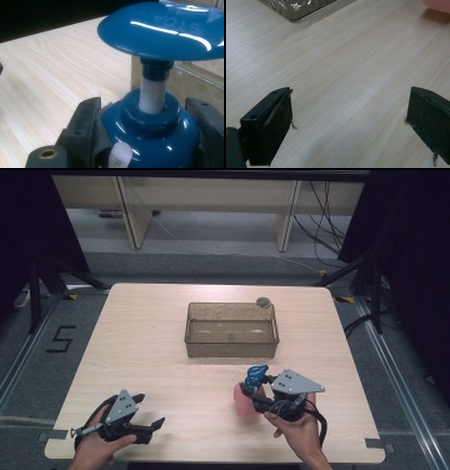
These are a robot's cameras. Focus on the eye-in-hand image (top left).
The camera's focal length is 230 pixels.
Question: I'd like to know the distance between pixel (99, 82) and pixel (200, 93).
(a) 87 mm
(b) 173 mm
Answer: (b)

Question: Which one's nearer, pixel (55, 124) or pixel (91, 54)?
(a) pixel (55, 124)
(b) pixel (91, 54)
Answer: (a)

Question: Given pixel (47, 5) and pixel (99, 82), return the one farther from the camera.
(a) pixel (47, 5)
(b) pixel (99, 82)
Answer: (a)

